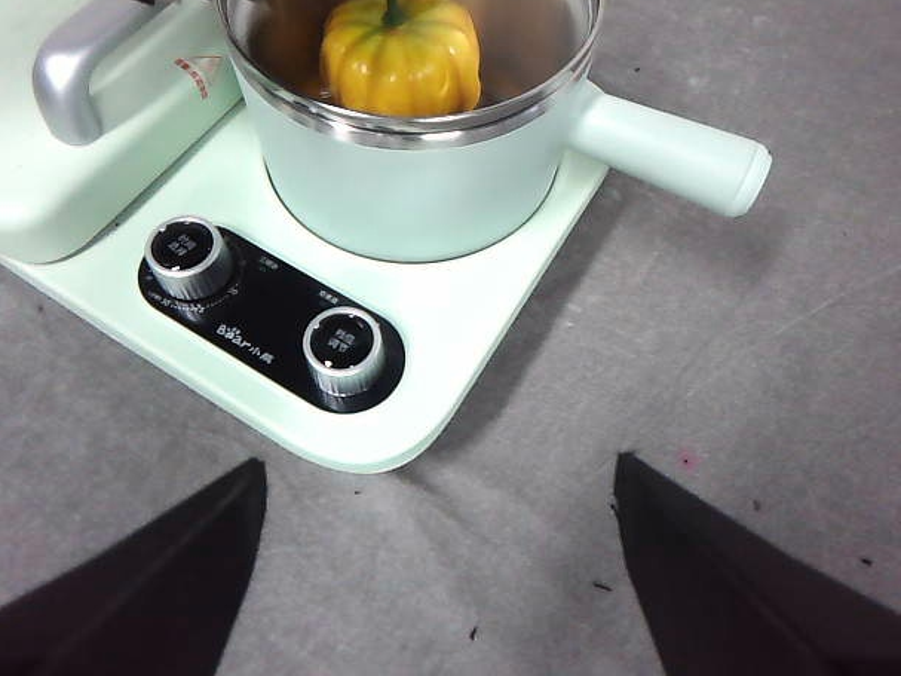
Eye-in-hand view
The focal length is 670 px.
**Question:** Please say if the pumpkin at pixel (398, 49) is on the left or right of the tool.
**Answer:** left

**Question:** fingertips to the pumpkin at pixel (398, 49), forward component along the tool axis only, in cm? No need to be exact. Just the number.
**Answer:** 23

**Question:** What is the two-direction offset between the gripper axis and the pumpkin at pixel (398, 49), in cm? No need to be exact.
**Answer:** 2 left, then 8 up

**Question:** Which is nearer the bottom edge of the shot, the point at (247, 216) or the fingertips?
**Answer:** the fingertips

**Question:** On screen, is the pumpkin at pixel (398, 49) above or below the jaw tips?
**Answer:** above

